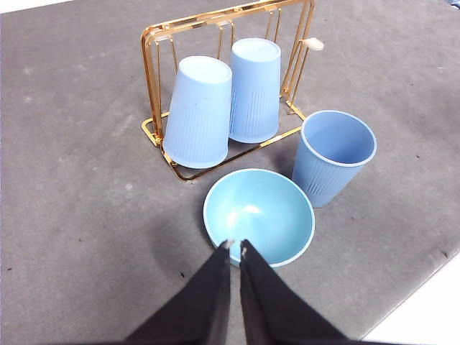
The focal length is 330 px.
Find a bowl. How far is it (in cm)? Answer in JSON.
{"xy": [256, 205], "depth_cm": 40.2}
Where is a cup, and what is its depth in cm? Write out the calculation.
Location: (195, 143)
Edge pixels: (193, 167), (201, 56)
Apparent size = sqrt((201 - 193)^2 + (167 - 56)^2) = 111 px
True size ≈ 12.6 cm
Depth = focal length * true size / apparent size = 330 * 12.6 / 111 = 37.5 cm
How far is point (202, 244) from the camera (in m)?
0.384
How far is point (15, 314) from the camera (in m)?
0.321
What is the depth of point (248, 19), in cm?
69.7
